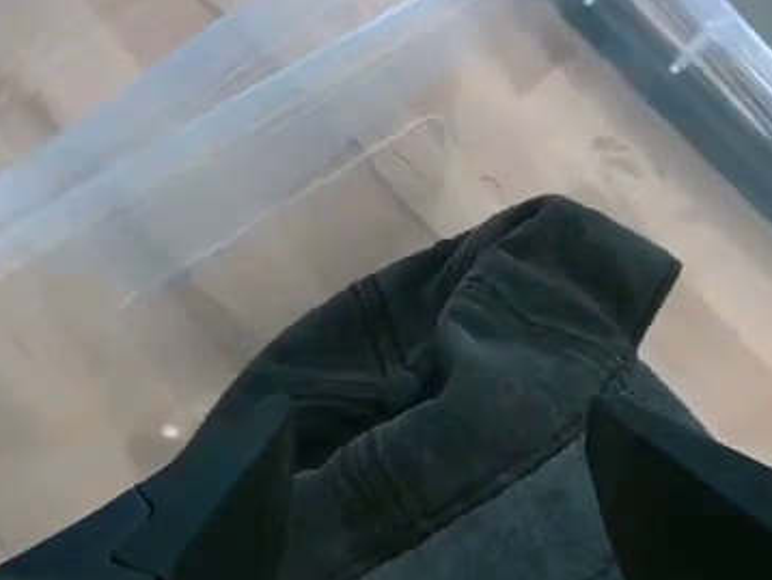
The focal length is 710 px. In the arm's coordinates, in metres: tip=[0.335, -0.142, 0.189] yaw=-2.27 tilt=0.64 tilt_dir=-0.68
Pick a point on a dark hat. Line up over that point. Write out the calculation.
Dark hat: pixel (456, 404)
Where the gripper would land: (433, 471)
Offset right in the picture ≈ 0.007 m
Offset up in the picture ≈ 0.019 m
Picture right, in the arm's axes = (cos(yaw), sin(yaw)) = (cos(-2.27), sin(-2.27)) = (-0.644, -0.765)
Picture up, in the arm's axes = (-sin(yaw), cos(yaw)) = (0.765, -0.644)
Move = offset right · picture right + offset up · picture up = 0.007 · (-0.644, -0.765) + 0.019 · (0.765, -0.644) = (0.010, -0.018) m
New position = tip + move = (0.335, -0.142) + (0.010, -0.018) = (0.345, -0.160) m
Distance to move = √(0.010² + (-0.018)²) = 0.021 m
Lined up before the move (within 0.02 m)? 0.021 ≥ 0.02, so no
